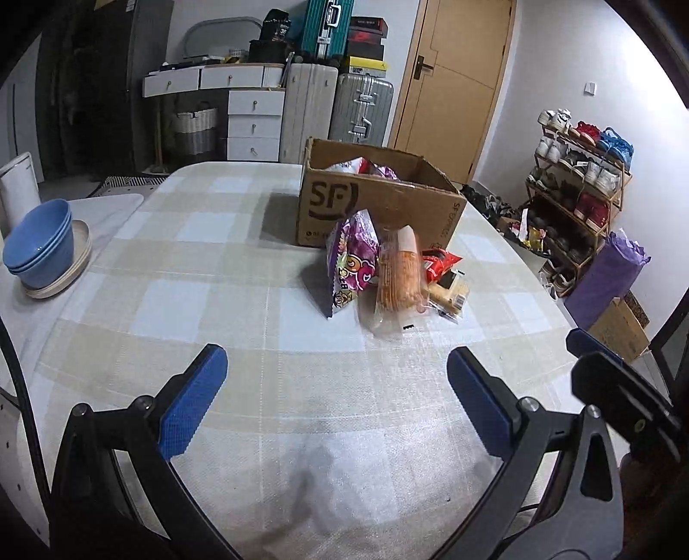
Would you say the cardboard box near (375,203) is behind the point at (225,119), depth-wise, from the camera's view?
No
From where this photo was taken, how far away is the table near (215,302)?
23.7 cm
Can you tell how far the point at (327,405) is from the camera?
18.0 cm
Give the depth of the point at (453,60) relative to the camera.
168.0 cm
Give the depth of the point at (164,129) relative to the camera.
144.7 cm
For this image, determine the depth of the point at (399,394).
19.4 cm
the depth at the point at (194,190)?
42.3 cm
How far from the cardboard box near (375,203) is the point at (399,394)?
20.0 cm
